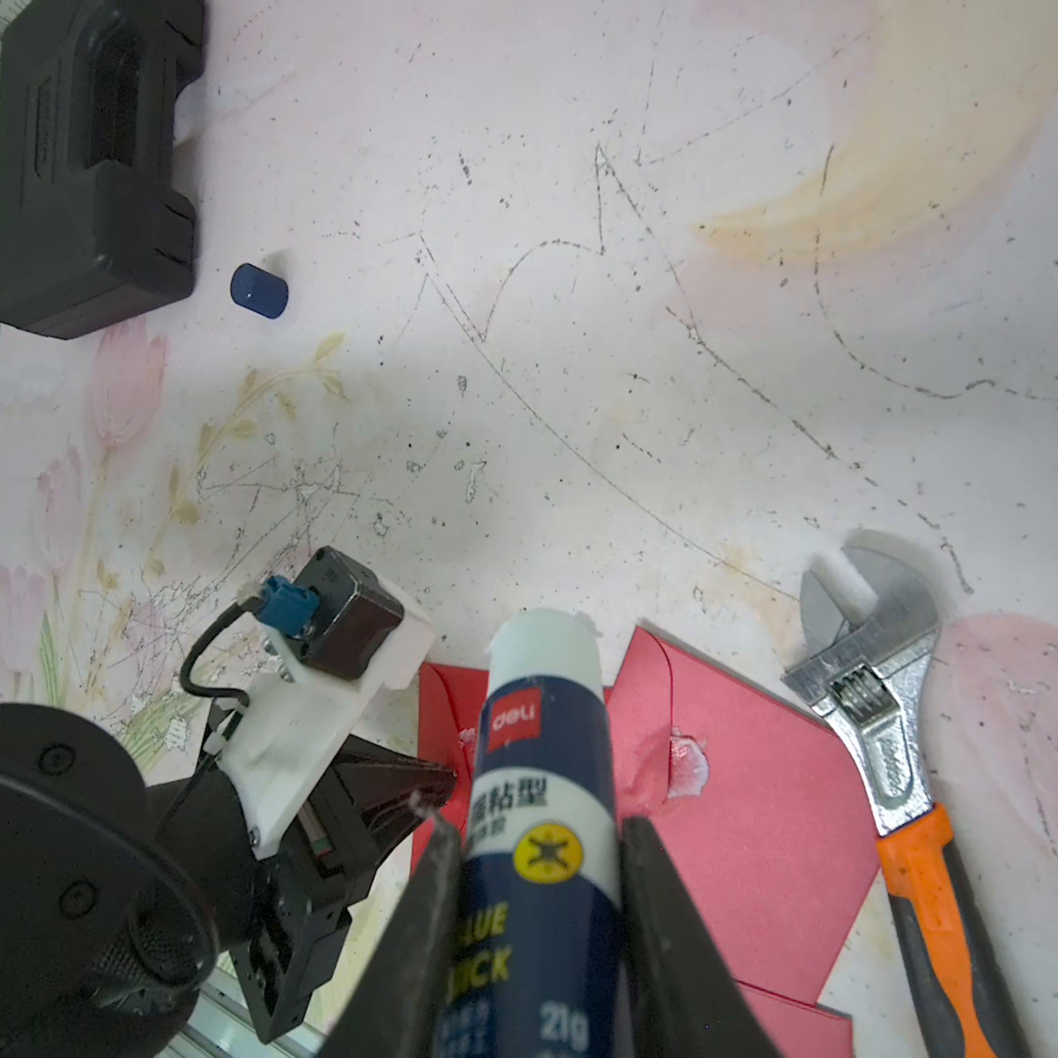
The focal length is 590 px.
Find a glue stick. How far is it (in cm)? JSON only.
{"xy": [537, 942], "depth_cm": 7.0}
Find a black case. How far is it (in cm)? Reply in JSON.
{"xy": [91, 226], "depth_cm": 38.6}
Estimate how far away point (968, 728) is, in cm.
19.9
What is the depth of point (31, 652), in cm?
52.7
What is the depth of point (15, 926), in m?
0.119
